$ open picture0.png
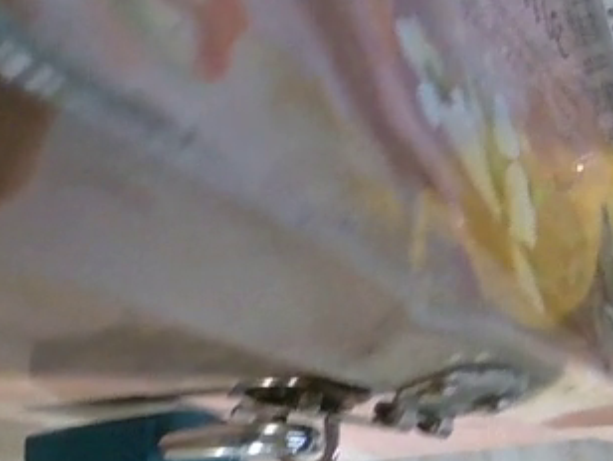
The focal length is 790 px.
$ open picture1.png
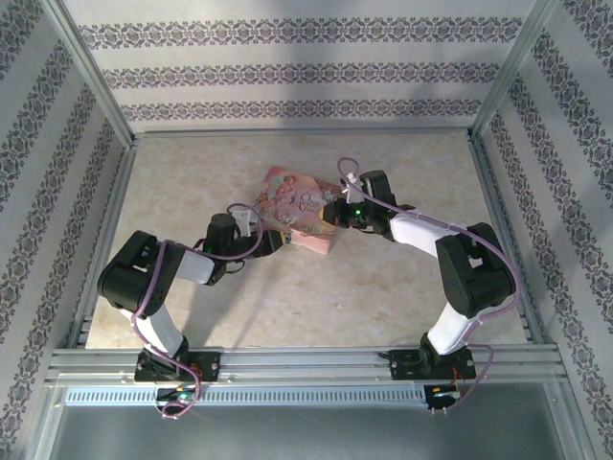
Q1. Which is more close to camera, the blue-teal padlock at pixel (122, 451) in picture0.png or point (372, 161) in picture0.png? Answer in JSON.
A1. {"result": "point (372, 161) in picture0.png"}

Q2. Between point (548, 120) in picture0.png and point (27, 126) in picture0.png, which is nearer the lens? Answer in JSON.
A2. {"result": "point (27, 126) in picture0.png"}

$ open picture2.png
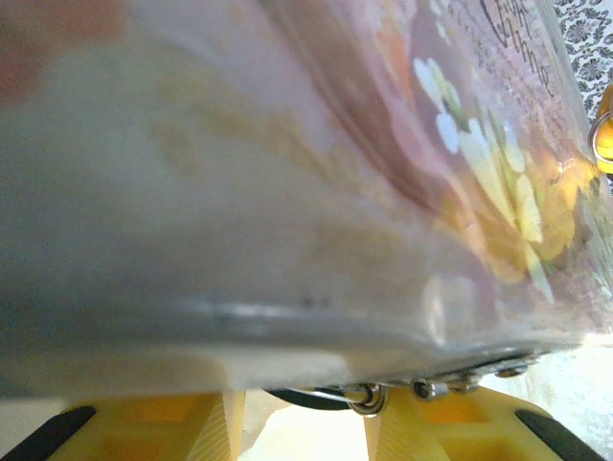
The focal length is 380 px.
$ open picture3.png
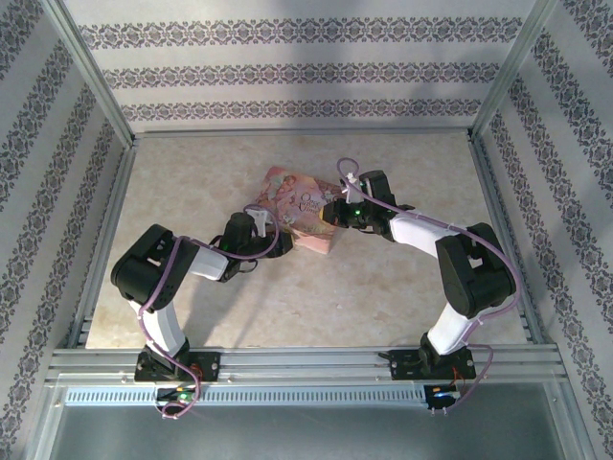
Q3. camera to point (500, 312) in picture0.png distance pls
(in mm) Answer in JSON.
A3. {"result_mm": 83}

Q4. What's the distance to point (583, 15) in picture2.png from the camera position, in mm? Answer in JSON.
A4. {"result_mm": 538}

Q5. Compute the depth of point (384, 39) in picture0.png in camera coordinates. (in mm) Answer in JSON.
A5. {"result_mm": 76}

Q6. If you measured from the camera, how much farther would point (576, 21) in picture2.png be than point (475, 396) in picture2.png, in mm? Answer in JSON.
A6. {"result_mm": 476}

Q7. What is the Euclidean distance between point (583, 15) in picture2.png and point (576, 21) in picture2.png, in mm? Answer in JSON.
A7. {"result_mm": 10}

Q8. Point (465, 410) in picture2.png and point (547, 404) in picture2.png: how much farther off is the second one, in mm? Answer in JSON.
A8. {"result_mm": 208}

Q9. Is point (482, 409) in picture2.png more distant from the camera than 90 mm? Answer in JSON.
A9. {"result": false}

